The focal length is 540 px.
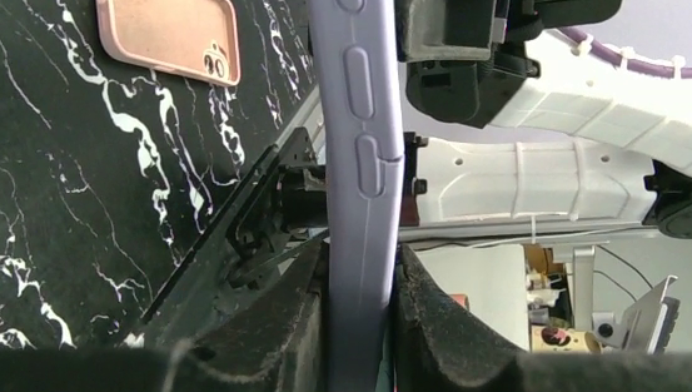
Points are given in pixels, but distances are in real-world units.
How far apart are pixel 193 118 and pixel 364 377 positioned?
347 mm

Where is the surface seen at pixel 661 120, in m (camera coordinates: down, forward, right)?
(-0.049, 0.345, 0.208)

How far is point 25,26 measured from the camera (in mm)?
284

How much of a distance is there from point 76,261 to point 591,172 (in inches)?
14.80

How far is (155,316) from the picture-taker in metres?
0.365

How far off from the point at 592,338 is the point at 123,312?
2.547 feet

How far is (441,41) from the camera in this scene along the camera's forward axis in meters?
0.169

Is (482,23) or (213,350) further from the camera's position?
(482,23)

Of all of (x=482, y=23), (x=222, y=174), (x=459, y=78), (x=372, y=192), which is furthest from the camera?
(x=222, y=174)

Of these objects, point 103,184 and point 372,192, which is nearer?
point 372,192

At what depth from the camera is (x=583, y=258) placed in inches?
29.98

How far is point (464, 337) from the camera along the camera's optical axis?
8.1 centimetres

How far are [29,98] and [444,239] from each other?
590 millimetres

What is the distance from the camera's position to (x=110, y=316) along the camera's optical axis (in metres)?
0.326

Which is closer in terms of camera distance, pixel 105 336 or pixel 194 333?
pixel 105 336

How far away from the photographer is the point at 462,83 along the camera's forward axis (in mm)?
292

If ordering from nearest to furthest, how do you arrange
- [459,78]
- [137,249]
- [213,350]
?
[213,350]
[459,78]
[137,249]

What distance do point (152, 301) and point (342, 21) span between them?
1.043ft

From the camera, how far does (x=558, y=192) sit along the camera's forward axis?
0.442m

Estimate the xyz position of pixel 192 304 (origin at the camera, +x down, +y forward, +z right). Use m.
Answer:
(0.080, 0.403, -0.112)

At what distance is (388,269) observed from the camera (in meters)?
0.102

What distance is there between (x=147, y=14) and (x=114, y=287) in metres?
0.183

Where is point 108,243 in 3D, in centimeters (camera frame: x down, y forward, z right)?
(2.8, 32.9, -14.2)
